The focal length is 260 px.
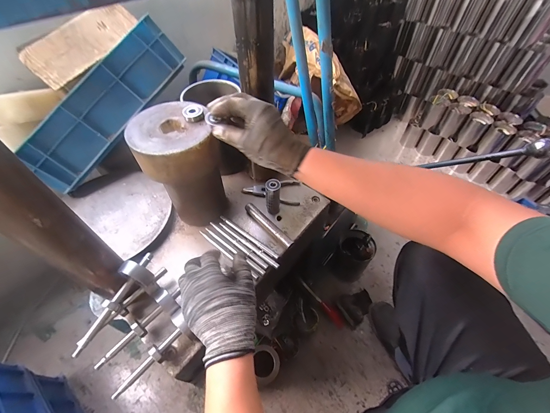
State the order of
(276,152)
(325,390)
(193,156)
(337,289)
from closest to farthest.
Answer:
(276,152), (193,156), (325,390), (337,289)

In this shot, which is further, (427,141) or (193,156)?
(427,141)

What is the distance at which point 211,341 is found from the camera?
0.346m

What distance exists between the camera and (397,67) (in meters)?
1.449

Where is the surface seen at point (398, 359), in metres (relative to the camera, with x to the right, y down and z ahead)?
(0.349, 0.431, 0.737)

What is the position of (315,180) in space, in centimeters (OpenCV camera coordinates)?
(6.0, -3.9, 39.1)

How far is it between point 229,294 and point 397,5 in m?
1.537

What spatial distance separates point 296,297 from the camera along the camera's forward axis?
0.868 meters

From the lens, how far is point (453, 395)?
327 mm

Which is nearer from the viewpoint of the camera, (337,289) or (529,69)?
(337,289)

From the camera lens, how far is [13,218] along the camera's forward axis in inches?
10.97

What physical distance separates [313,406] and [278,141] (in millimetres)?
752

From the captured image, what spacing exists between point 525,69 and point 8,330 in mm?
2260

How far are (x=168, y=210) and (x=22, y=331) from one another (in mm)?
736

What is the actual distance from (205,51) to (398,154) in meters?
1.042

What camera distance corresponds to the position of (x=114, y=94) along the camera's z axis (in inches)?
23.07

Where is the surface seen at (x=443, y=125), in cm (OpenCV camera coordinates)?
(80.7, -38.7, 125.2)

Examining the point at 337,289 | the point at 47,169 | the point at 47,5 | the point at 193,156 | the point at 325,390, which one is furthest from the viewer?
the point at 337,289

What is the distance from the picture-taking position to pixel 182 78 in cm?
105.5

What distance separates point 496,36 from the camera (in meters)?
1.105

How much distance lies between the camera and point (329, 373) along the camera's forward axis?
0.778 meters

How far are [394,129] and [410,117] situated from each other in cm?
13.2

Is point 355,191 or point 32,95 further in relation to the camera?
point 32,95
